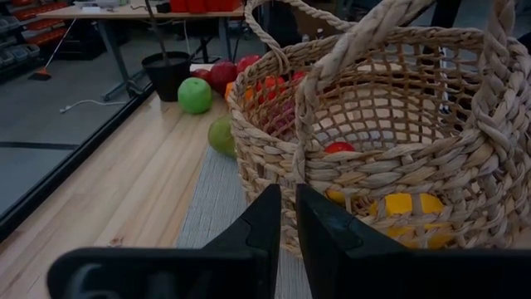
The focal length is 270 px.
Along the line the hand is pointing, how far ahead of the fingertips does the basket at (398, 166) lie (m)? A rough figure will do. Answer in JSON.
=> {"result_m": 0.06}
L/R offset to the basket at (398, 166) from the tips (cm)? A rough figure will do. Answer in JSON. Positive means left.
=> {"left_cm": -7}
